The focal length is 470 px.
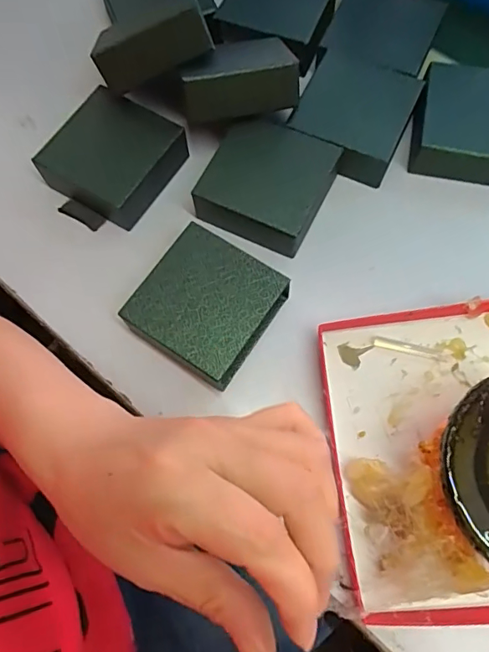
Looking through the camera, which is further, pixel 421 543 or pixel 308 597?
pixel 421 543

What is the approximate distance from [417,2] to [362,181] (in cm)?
16.7

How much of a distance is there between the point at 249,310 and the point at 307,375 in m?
0.068

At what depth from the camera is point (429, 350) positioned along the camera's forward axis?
34.4cm

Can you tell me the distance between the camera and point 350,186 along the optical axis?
0.410 meters

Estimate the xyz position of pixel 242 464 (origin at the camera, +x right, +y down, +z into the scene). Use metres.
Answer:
(-0.001, 0.053, 0.179)

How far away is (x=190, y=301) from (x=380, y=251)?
0.622 feet

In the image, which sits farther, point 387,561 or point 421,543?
point 387,561

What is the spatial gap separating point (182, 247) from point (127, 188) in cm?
6.7

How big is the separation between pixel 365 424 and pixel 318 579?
0.581 feet

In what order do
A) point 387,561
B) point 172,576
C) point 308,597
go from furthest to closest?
point 387,561, point 172,576, point 308,597

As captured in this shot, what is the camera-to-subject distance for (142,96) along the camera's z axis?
393 mm

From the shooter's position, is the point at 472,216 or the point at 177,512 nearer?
the point at 177,512

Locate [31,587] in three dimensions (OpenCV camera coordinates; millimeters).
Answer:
(-115, 142, 253)

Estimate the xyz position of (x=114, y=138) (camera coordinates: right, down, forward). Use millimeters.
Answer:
(-106, -152, 380)

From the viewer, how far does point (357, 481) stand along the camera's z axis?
308 mm

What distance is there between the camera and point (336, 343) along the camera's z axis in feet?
1.151

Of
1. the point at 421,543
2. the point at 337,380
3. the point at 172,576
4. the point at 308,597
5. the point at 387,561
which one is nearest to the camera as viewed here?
the point at 308,597

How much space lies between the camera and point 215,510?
0.162m

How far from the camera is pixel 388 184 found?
0.406 meters

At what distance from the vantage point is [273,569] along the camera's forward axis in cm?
15.6

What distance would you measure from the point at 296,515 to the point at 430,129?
1.083ft

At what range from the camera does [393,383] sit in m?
0.341
